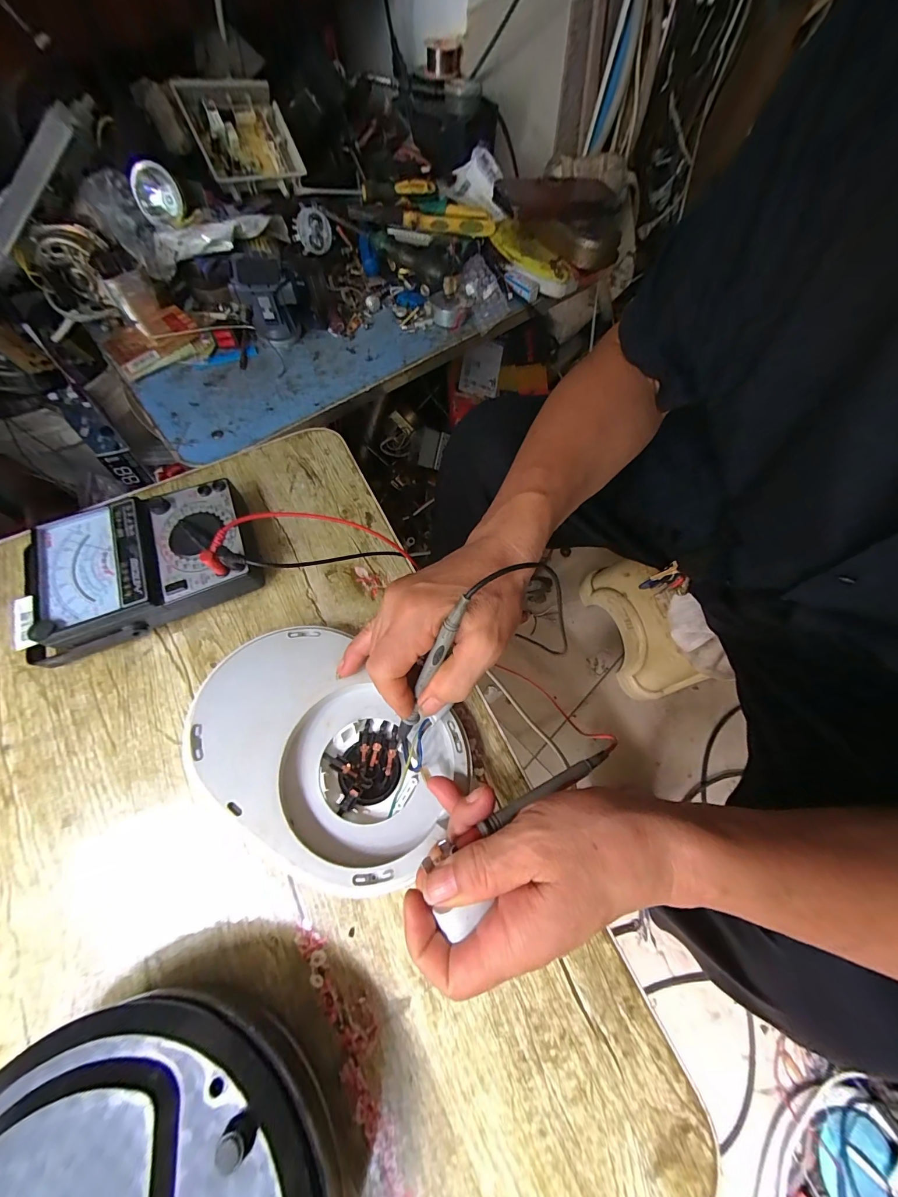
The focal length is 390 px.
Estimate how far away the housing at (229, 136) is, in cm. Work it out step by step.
Edges: (169, 81), (299, 185)
Actual size ~ 21.9 cm
Size in pixels = sqrt((299 - 169)**2 + (185 - 81)**2) = 166 px
Depth = focal length * actual size / size in pixels = 390 * 21.9 / 166 = 51.5 cm
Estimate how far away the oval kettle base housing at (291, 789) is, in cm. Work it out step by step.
Edges: (212, 671), (440, 839)
Actual size ~ 20.6 cm
Size in pixels = sqrt((440 - 212)**2 + (839 - 671)**2) = 283 px
Depth = focal length * actual size / size in pixels = 390 * 20.6 / 283 = 28.4 cm
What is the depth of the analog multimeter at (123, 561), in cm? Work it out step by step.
Edges: (17, 648), (258, 569)
Actual size ~ 22.5 cm
Size in pixels = sqrt((258 - 17)**2 + (648 - 569)**2) = 254 px
Depth = focal length * actual size / size in pixels = 390 * 22.5 / 254 = 34.5 cm
